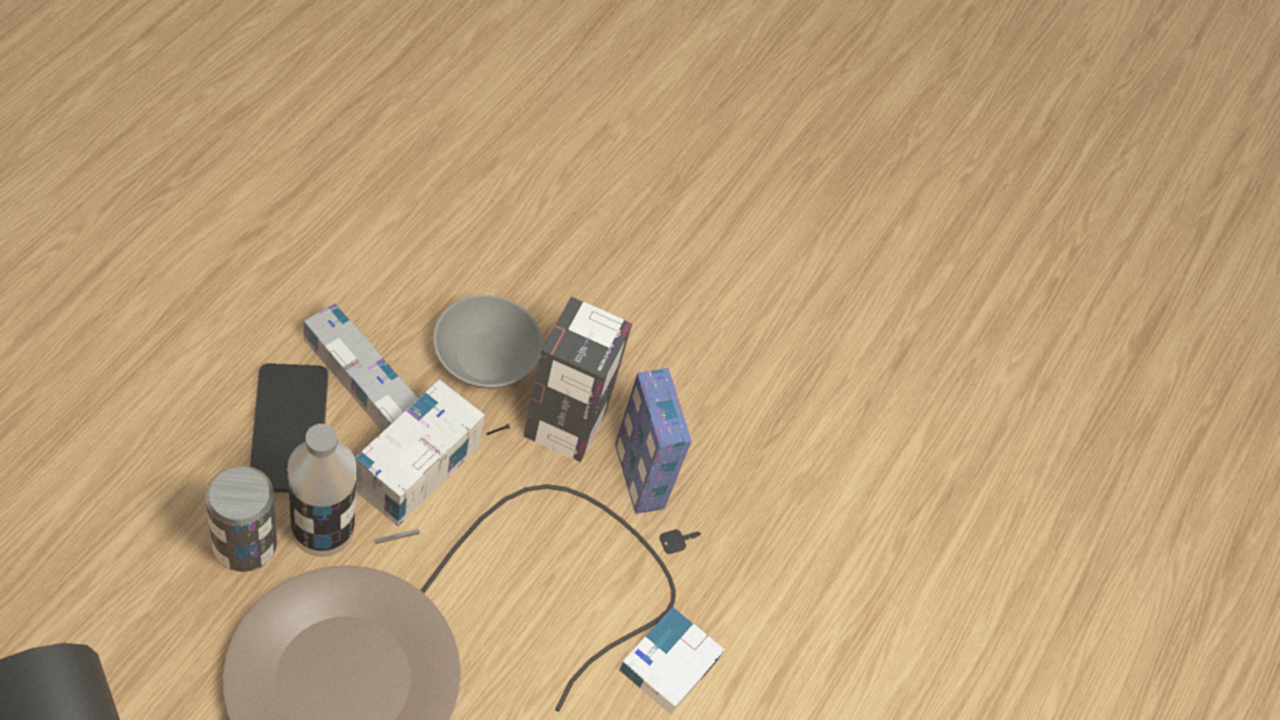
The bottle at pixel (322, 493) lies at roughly one hundred fifty-six centimetres from the camera.
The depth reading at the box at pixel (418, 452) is one hundred sixty-eight centimetres.
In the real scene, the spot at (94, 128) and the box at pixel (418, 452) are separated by sixty-two centimetres, point to point.
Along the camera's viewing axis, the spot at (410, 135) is one hundred ninety-nine centimetres out.
